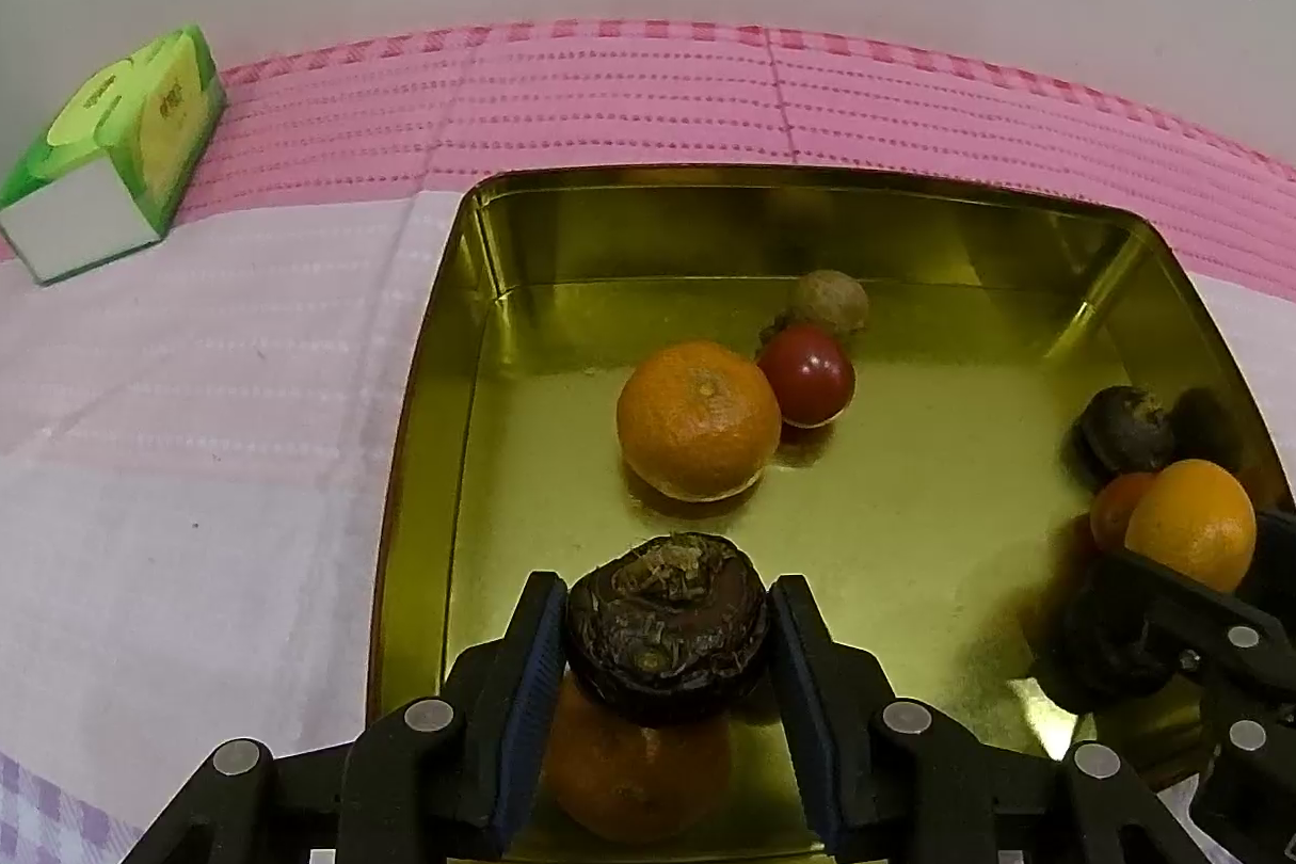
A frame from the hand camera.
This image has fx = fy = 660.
Is the dark purple fruit seen at (669, 624) small enough across to fit a 10 mm opening? Reply YES or NO. Answer: NO
I'd like the distance from the camera to the green tissue box. (in millimetres) Tell me briefly. Answer: The depth is 212 mm.
Tell me the distance between the camera and the gold tin tray seen at (929, 518). (in millimetres) Tell me briefly. Answer: Maybe 176 mm.
How far away from the viewer does the dark purple fruit seen at (669, 624) sit? (in millimetres) Use a full sentence. Answer: The camera is 104 mm from the dark purple fruit seen at (669, 624).
